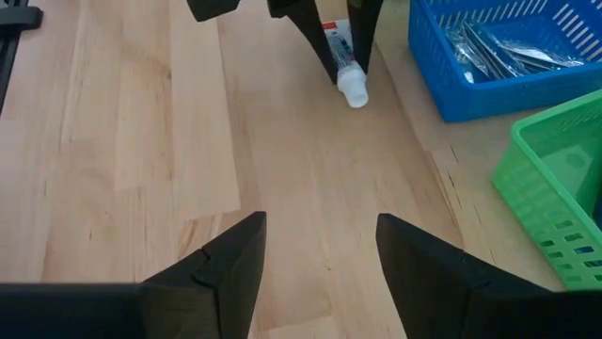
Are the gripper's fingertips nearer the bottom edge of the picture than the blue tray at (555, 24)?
Yes.
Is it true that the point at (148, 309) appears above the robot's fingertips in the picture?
No.
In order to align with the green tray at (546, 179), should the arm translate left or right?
Right.
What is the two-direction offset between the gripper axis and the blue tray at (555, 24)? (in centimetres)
20.7 cm right / 8.3 cm up.
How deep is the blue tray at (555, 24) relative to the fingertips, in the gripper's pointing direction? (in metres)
About 0.189 m.
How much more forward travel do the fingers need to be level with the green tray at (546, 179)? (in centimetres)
About 4.6 cm.
